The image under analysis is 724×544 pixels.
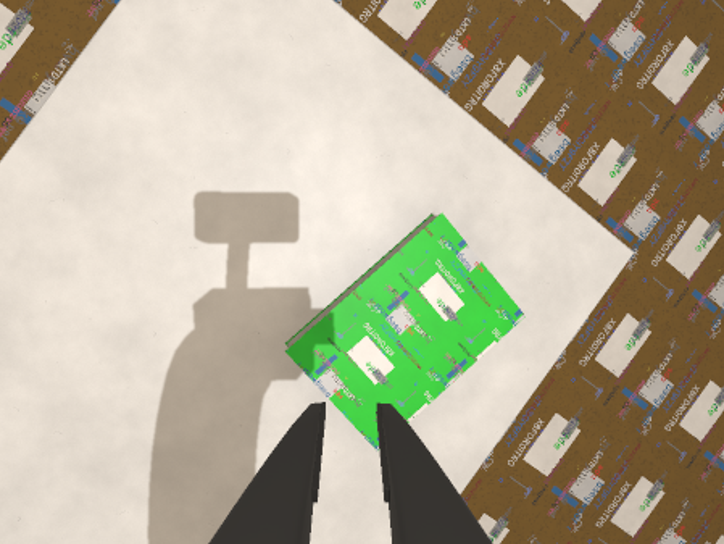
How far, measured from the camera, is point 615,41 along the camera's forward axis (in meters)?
1.161

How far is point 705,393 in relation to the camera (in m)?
1.296

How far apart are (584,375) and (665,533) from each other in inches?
19.94

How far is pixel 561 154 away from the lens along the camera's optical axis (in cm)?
116.6

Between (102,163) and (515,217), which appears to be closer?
(102,163)

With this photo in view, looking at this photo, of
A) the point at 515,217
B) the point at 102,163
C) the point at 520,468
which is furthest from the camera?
the point at 520,468

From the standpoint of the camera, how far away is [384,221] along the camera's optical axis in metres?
0.444

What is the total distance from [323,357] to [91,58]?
0.316 metres

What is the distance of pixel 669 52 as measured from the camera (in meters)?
1.187

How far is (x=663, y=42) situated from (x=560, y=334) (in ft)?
3.517

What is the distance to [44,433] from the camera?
412mm

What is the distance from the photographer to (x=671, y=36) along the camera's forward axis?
3.883ft

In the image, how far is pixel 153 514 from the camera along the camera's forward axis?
435 mm

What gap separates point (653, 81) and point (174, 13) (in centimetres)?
119.7

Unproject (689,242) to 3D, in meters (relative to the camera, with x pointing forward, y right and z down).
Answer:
(1.246, 0.827, -0.074)

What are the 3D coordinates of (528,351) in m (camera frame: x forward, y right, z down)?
(0.480, 0.163, 0.078)

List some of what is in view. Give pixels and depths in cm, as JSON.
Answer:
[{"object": "book", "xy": [405, 328], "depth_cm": 42.7}]
